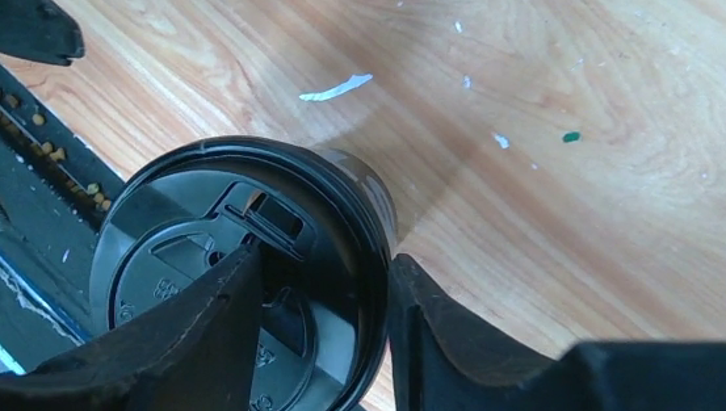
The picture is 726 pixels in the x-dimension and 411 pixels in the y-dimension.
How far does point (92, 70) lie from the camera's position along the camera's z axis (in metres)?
0.277

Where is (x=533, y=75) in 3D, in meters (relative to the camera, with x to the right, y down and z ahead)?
(0.063, -0.048, 0.209)

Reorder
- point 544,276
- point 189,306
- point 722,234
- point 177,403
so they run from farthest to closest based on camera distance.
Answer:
point 544,276 → point 722,234 → point 189,306 → point 177,403

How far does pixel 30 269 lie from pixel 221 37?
189 mm

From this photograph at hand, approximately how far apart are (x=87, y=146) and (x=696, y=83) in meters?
0.276

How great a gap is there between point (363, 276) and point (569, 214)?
4.33 inches

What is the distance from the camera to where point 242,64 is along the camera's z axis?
0.249 m

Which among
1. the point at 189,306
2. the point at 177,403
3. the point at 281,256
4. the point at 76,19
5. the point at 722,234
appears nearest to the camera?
the point at 177,403

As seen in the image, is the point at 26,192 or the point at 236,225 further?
the point at 26,192

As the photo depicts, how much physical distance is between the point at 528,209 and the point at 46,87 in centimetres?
25.0

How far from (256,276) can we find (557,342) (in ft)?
0.476

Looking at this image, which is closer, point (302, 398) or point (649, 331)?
point (302, 398)

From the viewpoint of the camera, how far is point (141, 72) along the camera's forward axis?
0.268m

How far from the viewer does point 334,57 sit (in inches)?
9.18

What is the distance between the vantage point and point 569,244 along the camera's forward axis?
0.721ft

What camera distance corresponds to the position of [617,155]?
0.206m

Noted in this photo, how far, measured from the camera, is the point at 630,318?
219mm

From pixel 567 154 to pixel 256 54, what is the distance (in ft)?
0.447

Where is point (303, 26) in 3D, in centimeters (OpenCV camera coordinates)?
(-2.5, -7.5, 23.5)

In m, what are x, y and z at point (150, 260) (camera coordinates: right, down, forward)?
(-0.057, 0.015, 0.149)

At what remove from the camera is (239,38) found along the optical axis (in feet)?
0.807

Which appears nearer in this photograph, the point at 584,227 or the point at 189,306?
the point at 189,306

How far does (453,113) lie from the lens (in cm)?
22.3
